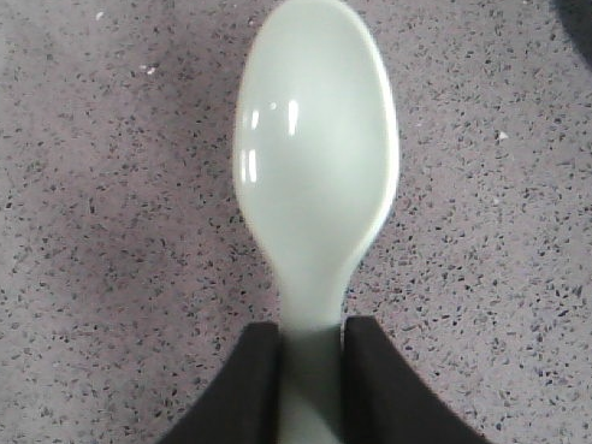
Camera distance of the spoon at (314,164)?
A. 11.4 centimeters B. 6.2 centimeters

A. 11.4 centimeters

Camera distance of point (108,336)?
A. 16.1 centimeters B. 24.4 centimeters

B. 24.4 centimeters

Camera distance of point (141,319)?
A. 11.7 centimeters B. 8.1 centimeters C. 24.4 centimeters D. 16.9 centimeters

C. 24.4 centimeters

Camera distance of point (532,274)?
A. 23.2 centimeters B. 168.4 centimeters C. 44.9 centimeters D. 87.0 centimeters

A. 23.2 centimeters

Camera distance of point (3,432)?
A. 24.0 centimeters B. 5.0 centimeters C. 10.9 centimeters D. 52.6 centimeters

A. 24.0 centimeters

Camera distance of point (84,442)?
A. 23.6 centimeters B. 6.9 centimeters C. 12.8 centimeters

A. 23.6 centimeters

